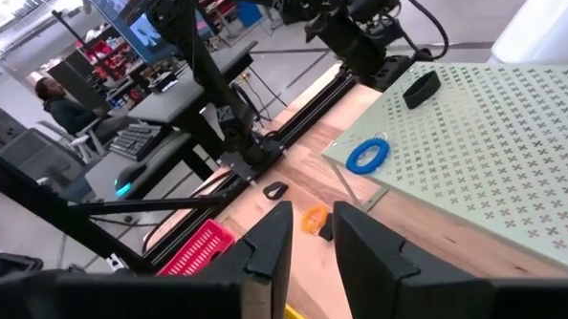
distance from camera to pixel column 503, row 133 (m)? 0.311
What distance is pixel column 8, row 82 from the camera at (m)? 4.143
Find the depth of pixel column 387, row 231. In m, please. 0.079
Distance of pixel column 363, row 53 from the lens (m)? 0.541
How far back from the lens is pixel column 39, row 158 (m)? 3.181
Camera-to-pixel column 253, row 74 range (m)? 4.383
